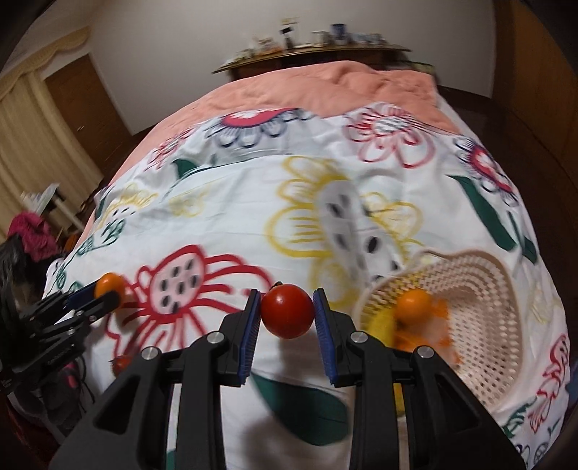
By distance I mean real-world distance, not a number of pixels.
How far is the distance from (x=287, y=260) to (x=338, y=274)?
4.7cm

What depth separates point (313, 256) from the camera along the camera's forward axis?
18.6 cm

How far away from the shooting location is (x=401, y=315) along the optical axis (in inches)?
7.48

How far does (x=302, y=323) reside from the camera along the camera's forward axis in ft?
0.364

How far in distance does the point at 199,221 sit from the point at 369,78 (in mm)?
863

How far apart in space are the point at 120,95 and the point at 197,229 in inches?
158.40

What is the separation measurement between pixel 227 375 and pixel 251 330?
2.6cm

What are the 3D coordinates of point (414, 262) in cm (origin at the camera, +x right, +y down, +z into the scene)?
(11.9, 2.3, 18.3)

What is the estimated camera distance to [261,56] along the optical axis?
5.807 ft

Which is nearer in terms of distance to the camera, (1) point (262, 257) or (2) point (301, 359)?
(2) point (301, 359)

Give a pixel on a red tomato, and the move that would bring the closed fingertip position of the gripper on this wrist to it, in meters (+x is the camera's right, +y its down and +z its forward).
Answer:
(287, 311), offset (-0.001, 0.001, -0.020)

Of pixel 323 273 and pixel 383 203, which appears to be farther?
pixel 383 203

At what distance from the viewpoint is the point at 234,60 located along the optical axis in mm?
1921

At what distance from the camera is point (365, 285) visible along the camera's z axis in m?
0.230

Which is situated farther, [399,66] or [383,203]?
[399,66]

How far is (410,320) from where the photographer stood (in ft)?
0.606

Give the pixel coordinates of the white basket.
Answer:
(480, 296)

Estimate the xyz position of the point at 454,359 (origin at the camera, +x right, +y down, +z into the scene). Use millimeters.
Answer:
(174, 126, 156)

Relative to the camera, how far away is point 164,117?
2723mm
